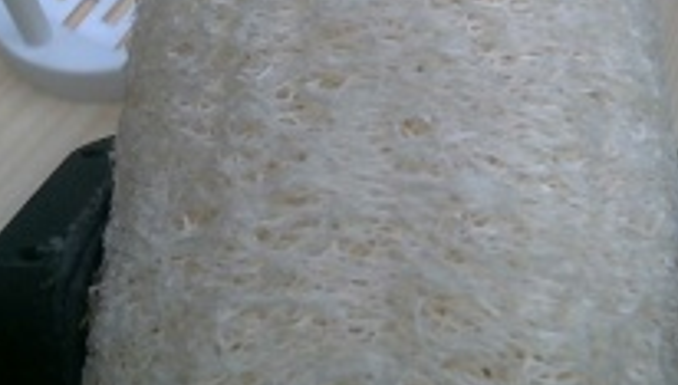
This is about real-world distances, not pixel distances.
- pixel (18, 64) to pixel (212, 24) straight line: 15 centimeters
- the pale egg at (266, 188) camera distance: no pale egg visible
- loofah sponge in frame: yes
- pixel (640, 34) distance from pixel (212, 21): 4 centimeters
